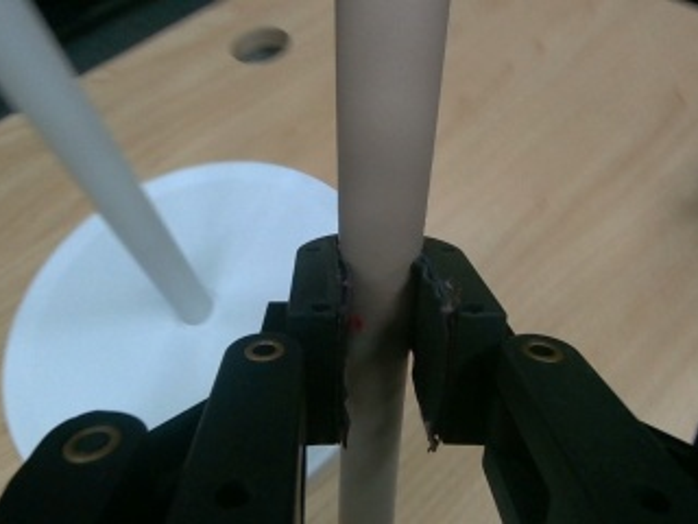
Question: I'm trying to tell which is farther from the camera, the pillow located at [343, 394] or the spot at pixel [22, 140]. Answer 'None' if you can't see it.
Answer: None

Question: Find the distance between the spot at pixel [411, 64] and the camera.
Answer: The distance from the camera to the spot at pixel [411, 64] comes out to 7.0 centimetres.

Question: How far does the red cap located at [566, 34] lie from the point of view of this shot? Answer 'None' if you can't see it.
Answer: None

